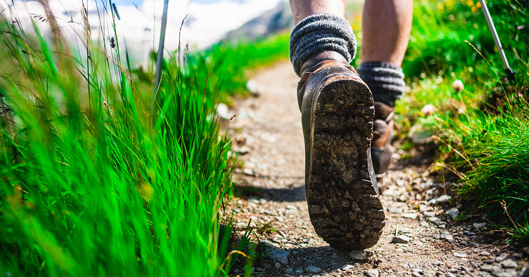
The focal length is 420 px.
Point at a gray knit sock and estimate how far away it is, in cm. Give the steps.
Pixel: (321, 39)
Edges: (289, 46), (352, 31)
Apparent size = √((352 - 289)² + (46 - 31)²) = 65 px
True size ≈ 12.0 cm
Depth = focal length · true size / apparent size = 420 · 12.0 / 65 = 77.5 cm
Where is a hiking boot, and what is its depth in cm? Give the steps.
Pixel: (339, 153)
Edges: (326, 53), (352, 248)
Apparent size = √((352 - 326)² + (248 - 53)²) = 197 px
True size ≈ 30.7 cm
Depth = focal length · true size / apparent size = 420 · 30.7 / 197 = 65.5 cm
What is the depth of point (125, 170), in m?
0.629
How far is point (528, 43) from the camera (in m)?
1.027
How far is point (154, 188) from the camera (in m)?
0.595
